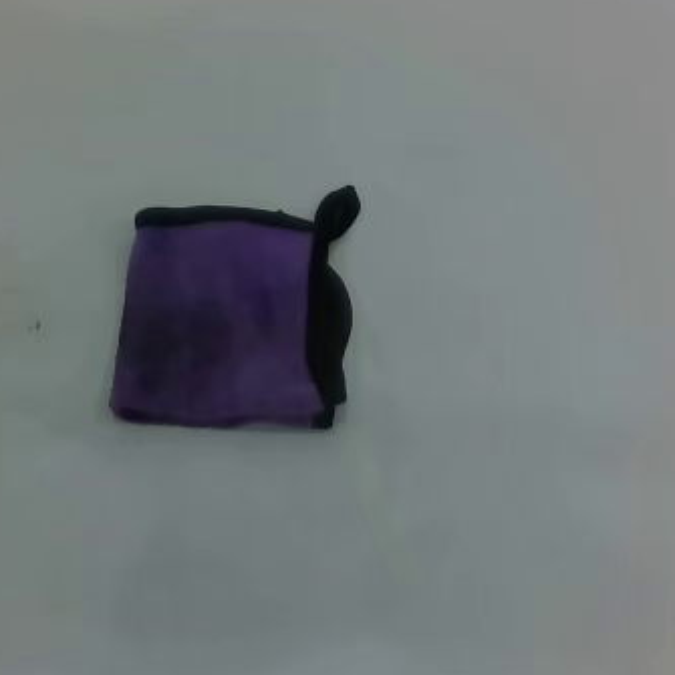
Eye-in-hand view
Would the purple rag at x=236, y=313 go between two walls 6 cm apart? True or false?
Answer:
false
